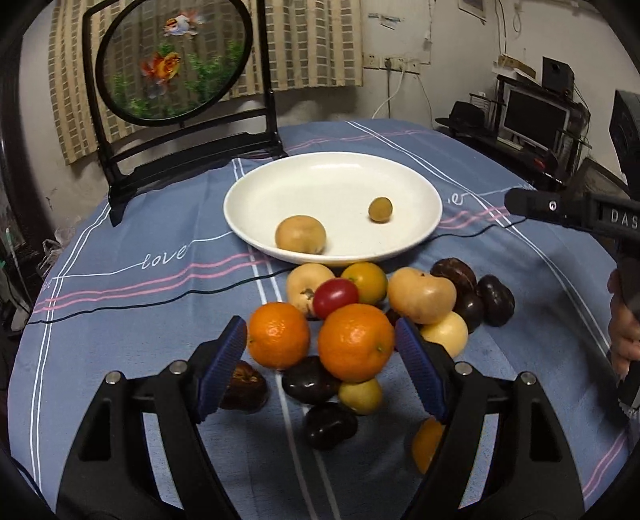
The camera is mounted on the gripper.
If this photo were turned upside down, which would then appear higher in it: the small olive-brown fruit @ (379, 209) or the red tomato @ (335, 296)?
The red tomato.
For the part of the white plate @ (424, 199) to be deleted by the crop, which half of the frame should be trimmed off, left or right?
Right.
